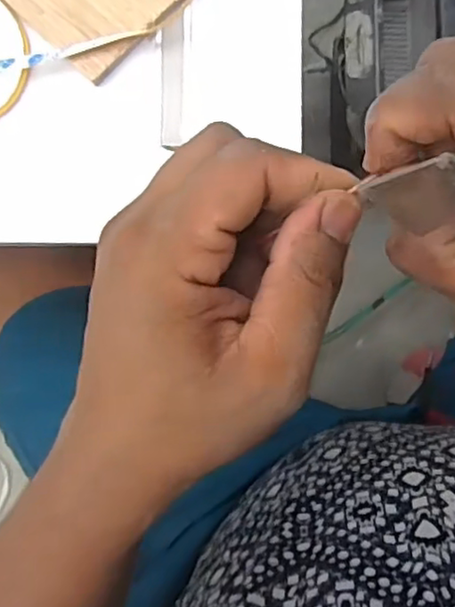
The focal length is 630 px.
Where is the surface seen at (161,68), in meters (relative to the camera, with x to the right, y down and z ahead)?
(-0.036, -0.132, 0.342)

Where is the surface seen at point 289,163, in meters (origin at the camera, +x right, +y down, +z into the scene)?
(0.020, -0.045, 0.195)

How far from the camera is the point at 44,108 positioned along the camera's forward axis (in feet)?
1.14

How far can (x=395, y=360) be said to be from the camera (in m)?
0.77

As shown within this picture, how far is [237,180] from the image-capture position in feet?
0.61

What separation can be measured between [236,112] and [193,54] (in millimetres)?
40

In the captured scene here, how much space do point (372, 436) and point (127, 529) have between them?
0.710 ft

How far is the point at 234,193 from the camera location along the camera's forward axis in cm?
18.5

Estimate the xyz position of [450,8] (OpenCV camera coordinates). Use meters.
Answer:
(0.183, -0.243, 0.492)

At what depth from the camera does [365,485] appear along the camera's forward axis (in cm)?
34.4

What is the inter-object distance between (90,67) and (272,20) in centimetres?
10.5

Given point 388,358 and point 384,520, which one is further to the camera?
point 388,358

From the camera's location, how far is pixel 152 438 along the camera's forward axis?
20.0 centimetres

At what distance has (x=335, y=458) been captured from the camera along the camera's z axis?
385mm

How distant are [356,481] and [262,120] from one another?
20.4 centimetres

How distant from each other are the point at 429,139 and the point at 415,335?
0.61 m

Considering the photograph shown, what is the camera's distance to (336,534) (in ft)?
1.02

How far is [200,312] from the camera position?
18.6cm
